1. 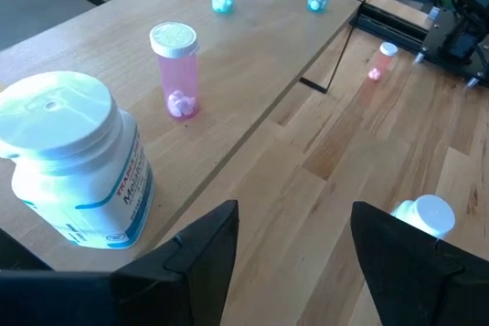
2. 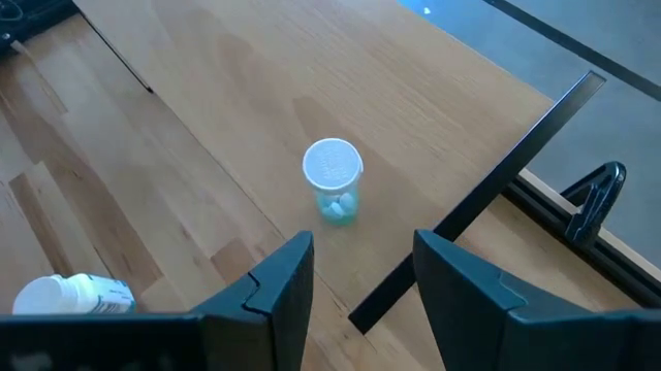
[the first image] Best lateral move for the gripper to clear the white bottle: right.
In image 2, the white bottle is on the left.
